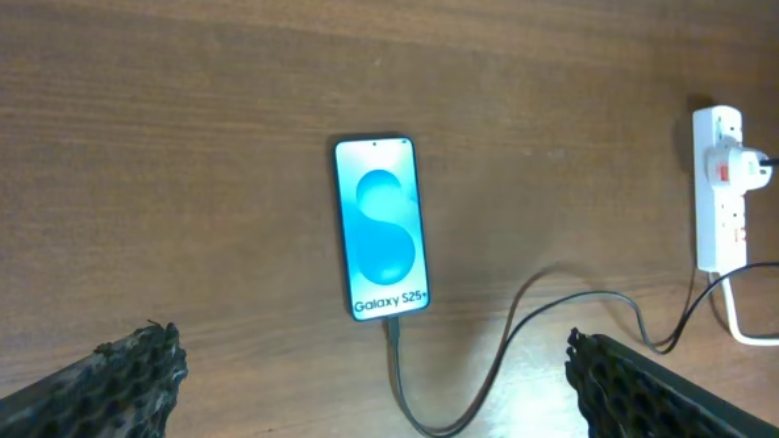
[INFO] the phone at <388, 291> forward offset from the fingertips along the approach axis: 9 inches
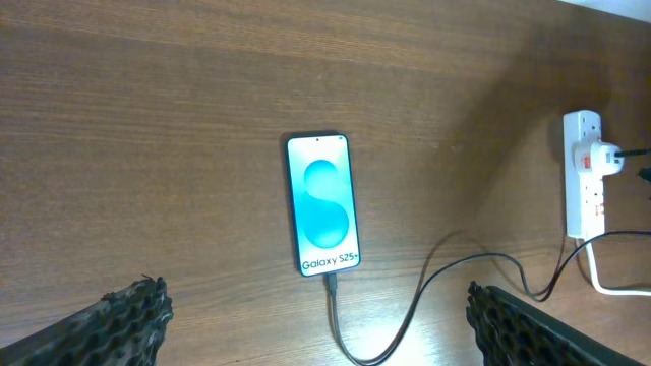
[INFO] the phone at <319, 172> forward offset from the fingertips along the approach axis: 11 inches
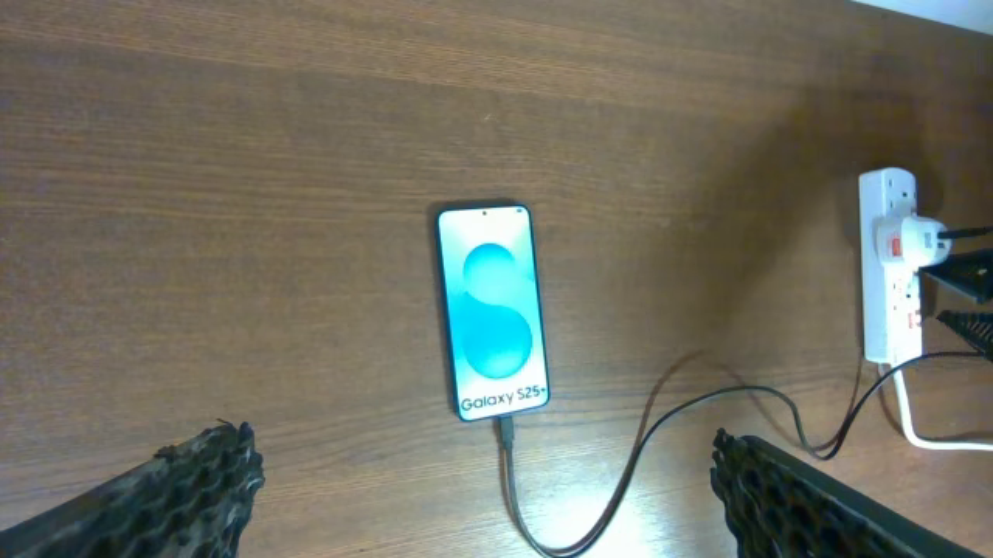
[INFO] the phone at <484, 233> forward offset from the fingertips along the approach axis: 11 inches
